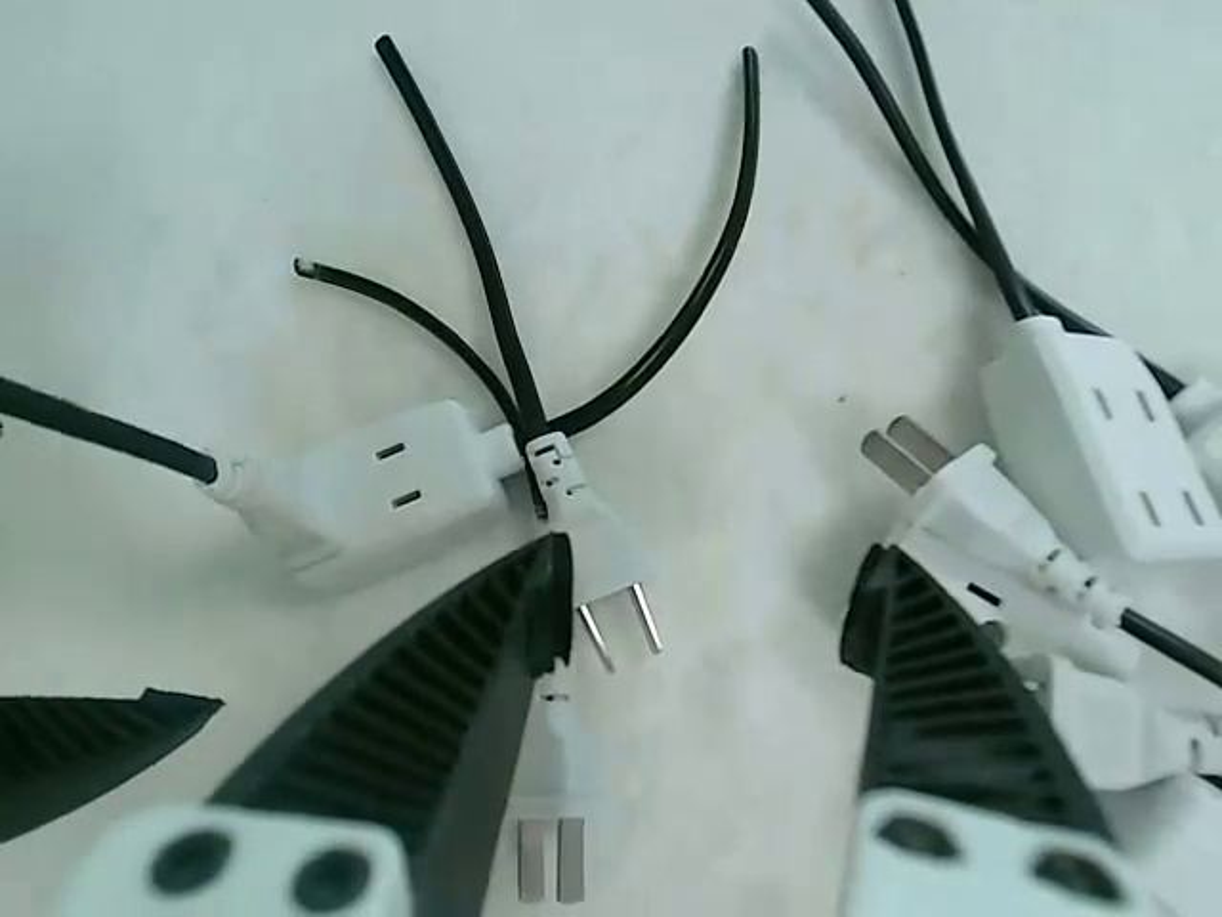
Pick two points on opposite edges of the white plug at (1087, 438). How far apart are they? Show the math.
Actual size ≈ 5.3 cm
Opposite edges: (1028, 319), (1148, 559)
Apparent size = √((1148 - 1028)² + (559 - 319)²) = 268 px
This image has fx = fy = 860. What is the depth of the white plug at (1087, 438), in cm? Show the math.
Distance = focal length · actual size / apparent size = 860 · 5.3 / 268 = 17.0 cm
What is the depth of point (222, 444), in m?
0.22
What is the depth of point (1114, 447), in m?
0.17
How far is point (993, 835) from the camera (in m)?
0.07
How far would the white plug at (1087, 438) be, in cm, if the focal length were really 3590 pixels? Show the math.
Distance = focal length · actual size / apparent size = 3590 · 5.3 / 268 = 71.0 cm
